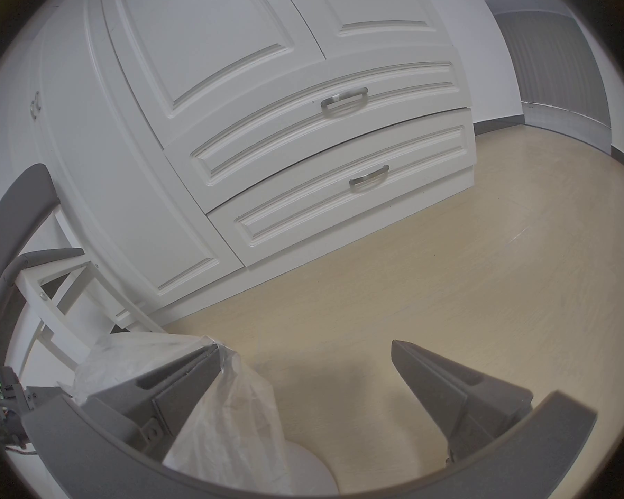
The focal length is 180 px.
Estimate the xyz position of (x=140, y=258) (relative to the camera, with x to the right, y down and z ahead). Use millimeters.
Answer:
(-521, 22, 409)

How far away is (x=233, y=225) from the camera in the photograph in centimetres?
42.1

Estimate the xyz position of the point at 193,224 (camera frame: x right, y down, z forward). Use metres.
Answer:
(-0.298, -0.066, 0.398)

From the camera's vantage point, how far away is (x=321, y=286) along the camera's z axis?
0.434 metres

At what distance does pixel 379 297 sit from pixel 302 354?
0.187m

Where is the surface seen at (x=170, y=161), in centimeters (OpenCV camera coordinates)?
(-31.3, -20.1, 30.9)

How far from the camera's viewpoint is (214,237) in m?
0.428

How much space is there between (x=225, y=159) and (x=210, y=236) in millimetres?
199

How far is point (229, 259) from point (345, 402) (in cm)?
43.0

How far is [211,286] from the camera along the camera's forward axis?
51.5 centimetres

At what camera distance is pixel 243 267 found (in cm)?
49.9

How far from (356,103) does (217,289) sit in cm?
63.2

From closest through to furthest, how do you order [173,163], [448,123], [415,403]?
[415,403]
[173,163]
[448,123]

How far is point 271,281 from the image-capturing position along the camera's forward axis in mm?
530

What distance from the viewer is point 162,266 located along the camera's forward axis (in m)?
0.439

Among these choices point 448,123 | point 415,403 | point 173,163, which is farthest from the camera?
point 448,123

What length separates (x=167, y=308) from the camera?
0.534m

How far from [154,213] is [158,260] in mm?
150

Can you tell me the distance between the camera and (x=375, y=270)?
0.400 metres

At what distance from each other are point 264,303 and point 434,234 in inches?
18.88

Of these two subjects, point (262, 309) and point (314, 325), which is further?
point (262, 309)

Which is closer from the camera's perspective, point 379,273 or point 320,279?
point 379,273

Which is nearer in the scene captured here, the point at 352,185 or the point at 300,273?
the point at 352,185
